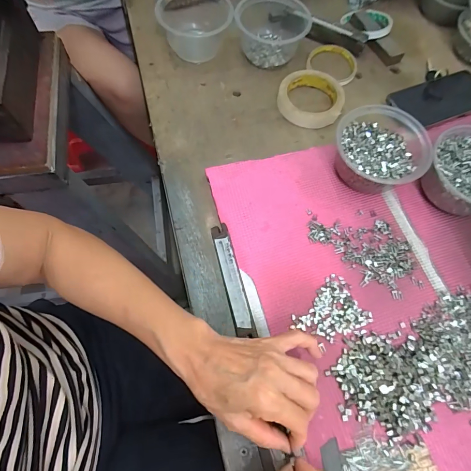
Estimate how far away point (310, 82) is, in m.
0.482
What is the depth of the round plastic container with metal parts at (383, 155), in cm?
41.9
